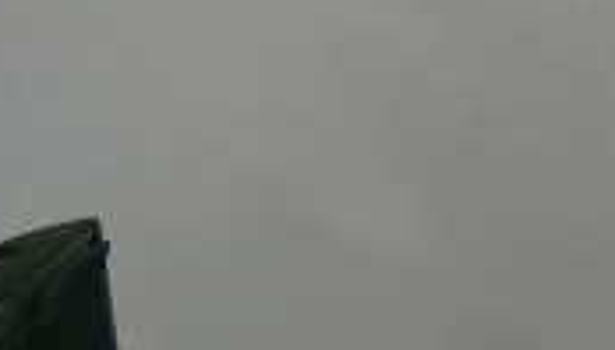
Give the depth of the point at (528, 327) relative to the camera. ~0.150 m
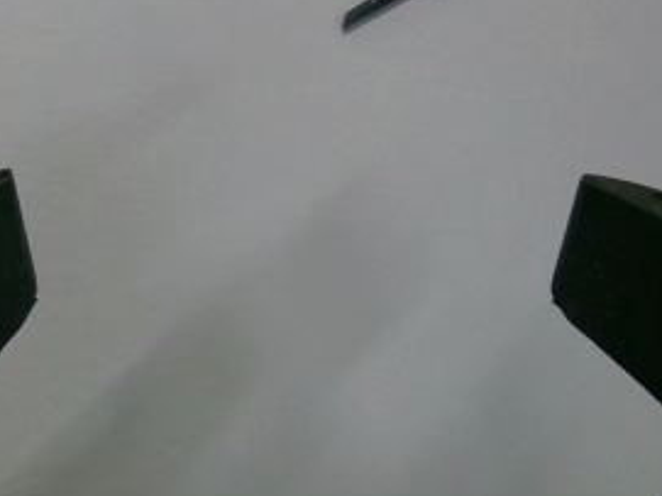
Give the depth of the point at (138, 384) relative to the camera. ~0.140 m
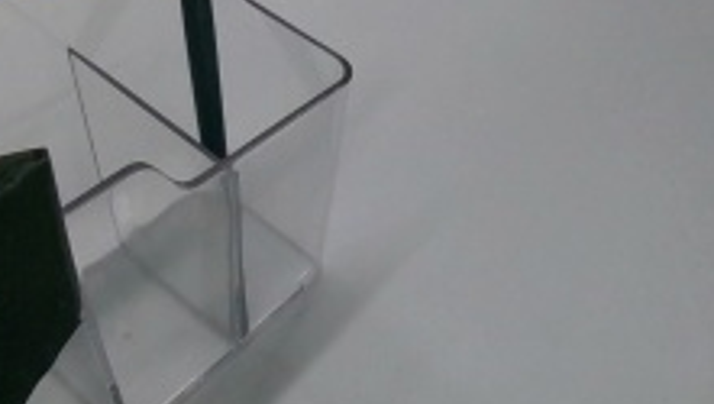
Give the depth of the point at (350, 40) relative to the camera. ~0.329 m
